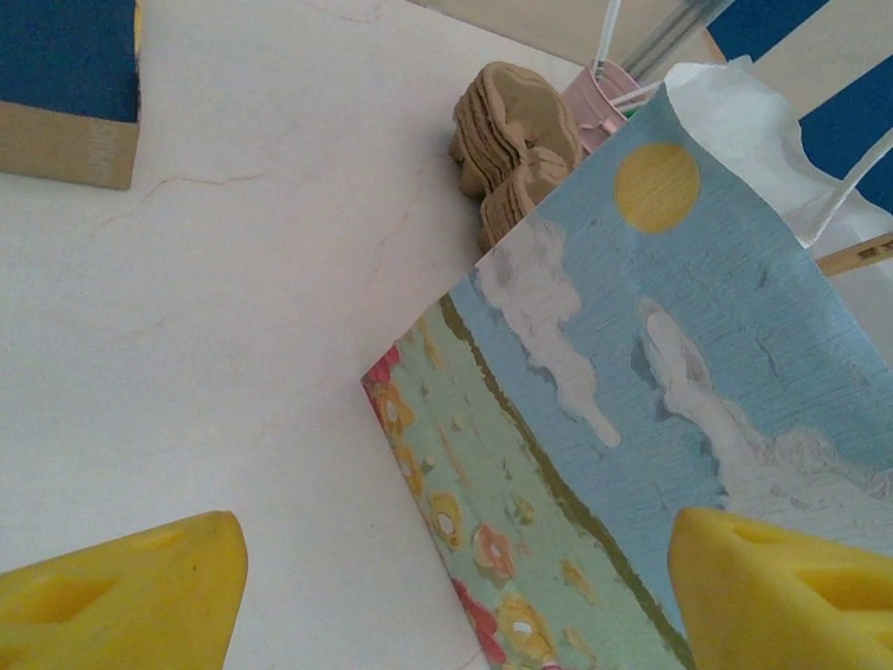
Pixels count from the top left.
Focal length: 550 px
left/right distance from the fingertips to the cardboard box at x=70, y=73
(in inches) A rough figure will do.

left 8 inches

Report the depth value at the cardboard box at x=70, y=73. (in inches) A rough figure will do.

about 12 inches

